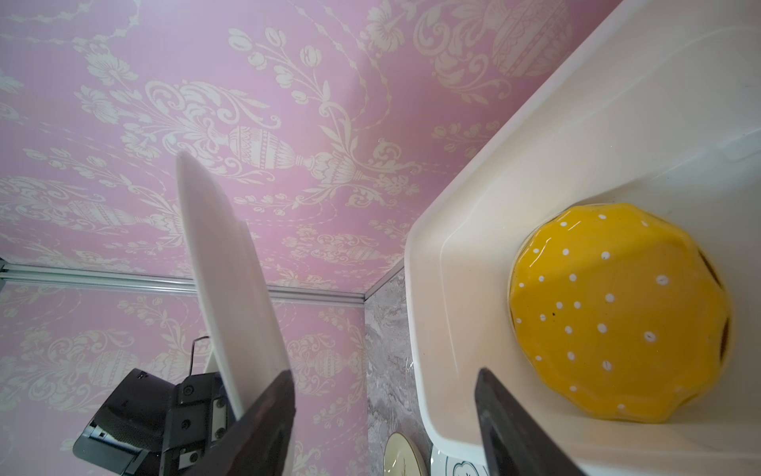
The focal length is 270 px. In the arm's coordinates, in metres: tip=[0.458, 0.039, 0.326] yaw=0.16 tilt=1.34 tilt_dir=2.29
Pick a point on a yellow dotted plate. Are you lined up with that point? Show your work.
Yellow dotted plate: at (619, 303)
Where the gripper would land, going straight down: (717, 384)
Error right in the image ≈ -0.040 m
Error up in the image ≈ 0.066 m
Image right, in the arm's axes = (cos(yaw), sin(yaw)) = (cos(0.16), sin(0.16)) = (0.987, 0.159)
Image up, in the arm's axes = (-sin(yaw), cos(yaw)) = (-0.159, 0.987)
Move = error right × image right + error up × image up = -0.040 × (0.987, 0.159) + 0.066 × (-0.159, 0.987) = (-0.050, 0.059) m
New position = tip + move = (0.458, 0.039) + (-0.050, 0.059) = (0.408, 0.098) m
Length of the move = √((-0.050)² + 0.059²) = 0.077 m
Lined up (within 0.02 m)? 0.077 ≥ 0.02, so no
